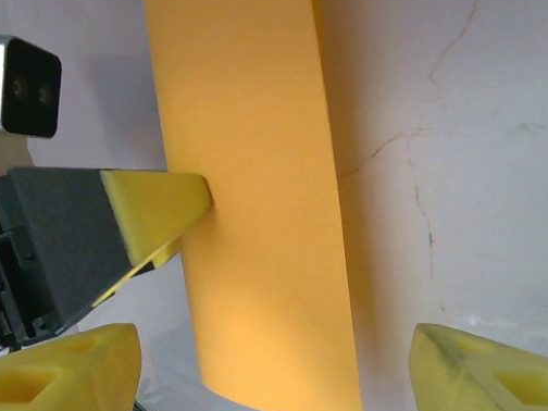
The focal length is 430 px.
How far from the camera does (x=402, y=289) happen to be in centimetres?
15.2

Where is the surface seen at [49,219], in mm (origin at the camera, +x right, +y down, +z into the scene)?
(-78, 5, 148)

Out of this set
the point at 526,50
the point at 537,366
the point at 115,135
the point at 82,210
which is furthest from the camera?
the point at 115,135

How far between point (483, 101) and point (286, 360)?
0.380 ft

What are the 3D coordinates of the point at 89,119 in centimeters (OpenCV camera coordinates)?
(-17.8, -8.4, 40.7)

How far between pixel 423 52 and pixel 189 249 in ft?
0.413

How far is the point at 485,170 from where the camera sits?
0.391 ft

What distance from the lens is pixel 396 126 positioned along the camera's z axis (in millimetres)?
139

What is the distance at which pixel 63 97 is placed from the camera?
1.550ft

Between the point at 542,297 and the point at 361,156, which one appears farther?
the point at 361,156

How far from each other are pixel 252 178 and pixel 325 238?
3.6 cm

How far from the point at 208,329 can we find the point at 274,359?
0.129ft

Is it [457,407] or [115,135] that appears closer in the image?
[457,407]

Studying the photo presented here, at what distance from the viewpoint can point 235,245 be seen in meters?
0.174

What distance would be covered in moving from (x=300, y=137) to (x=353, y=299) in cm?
7.0

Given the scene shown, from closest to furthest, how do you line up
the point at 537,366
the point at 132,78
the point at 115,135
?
the point at 537,366 → the point at 132,78 → the point at 115,135

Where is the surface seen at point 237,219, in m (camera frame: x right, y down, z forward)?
(-0.015, 0.005, 0.171)

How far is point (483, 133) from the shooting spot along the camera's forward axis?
11.7 centimetres

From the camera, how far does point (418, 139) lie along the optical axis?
5.28 inches

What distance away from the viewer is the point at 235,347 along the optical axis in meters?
0.187

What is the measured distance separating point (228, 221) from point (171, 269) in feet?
0.534

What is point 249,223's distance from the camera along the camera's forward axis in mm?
167

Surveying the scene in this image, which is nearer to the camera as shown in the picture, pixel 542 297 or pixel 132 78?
pixel 542 297
